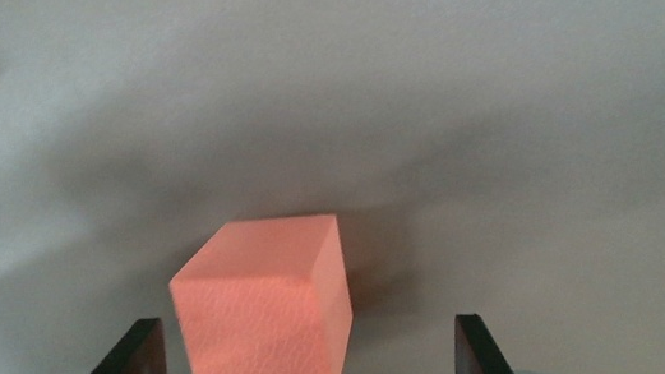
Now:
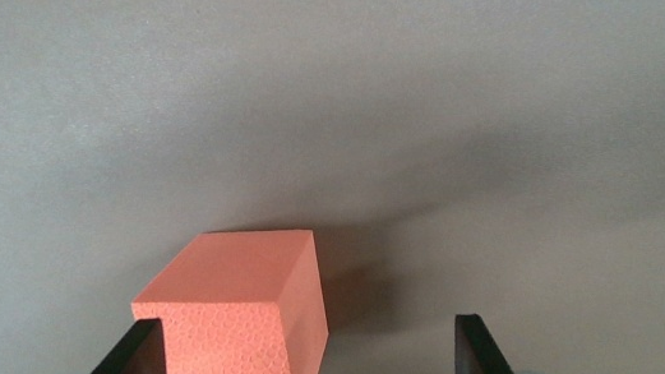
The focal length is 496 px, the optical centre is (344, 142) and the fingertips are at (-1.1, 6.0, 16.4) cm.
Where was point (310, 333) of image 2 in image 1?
[337, 310]
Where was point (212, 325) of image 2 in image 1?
[247, 301]
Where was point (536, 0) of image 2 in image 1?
out of view
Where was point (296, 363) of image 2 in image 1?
[327, 336]
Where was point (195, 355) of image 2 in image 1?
[232, 331]
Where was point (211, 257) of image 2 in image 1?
[242, 241]
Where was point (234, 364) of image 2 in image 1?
[269, 338]
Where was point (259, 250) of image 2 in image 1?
[287, 235]
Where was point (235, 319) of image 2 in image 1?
[269, 296]
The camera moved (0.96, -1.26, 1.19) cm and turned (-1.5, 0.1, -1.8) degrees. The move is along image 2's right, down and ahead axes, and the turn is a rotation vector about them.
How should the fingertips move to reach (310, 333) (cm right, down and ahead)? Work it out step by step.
Same point in image 1: (337, 310)
Lens distortion: small
Without the rotation = (337, 310) rotated by (1.5, -0.1, 1.8) degrees = (331, 295)
Disparity in y = 295 - 333 = -38 px
Pixels from centre = 295 - 142 = 153 px
Depth = (focal length * move down - pixels from centre * move ahead) / disparity = (496 * (-1.26) - 153 * 1.19) / (-38) = (-624.96 - 182.07) / (-38) = -807.03 / (-38) = 21.2 cm
Right of the camera = (x - centre x) * depth / focal length = (310 - 344) * 21.2 / 496 = -1.5 cm
Down from the camera = (y - centre y) * depth / focal length = (333 - 142) * 21.2 / 496 = 8.2 cm
From the fingertips = (right, down, depth) - fingertips = (-1.5, 8.2, 21.2) - (-1.1, 6.0, 16.4) = (-0.4, 2.2, 4.8) cm
Between the fingers? no
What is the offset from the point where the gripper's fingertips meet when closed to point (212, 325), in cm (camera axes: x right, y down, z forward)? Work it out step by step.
Same point in image 1: (247, 301)
Lens distortion: small
Without the rotation = (247, 301) rotated by (1.5, -0.1, 1.8) degrees = (242, 284)
Disparity in y = 284 - 325 = -41 px
Pixels from centre = 284 - 142 = 142 px
Depth = (focal length * move down - pixels from centre * move ahead) / disparity = (496 * (-1.26) - 142 * 1.19) / (-41) = (-624.96 - 168.98) / (-41) = -793.94 / (-41) = 19.4 cm
Right of the camera = (x - centre x) * depth / focal length = (212 - 344) * 19.4 / 496 = -5.2 cm
Down from the camera = (y - centre y) * depth / focal length = (325 - 142) * 19.4 / 496 = 7.2 cm
From the fingertips = (right, down, depth) - fingertips = (-5.2, 7.2, 19.4) - (-1.1, 6.0, 16.4) = (-4.1, 1.2, 3.0) cm
Between the fingers? no
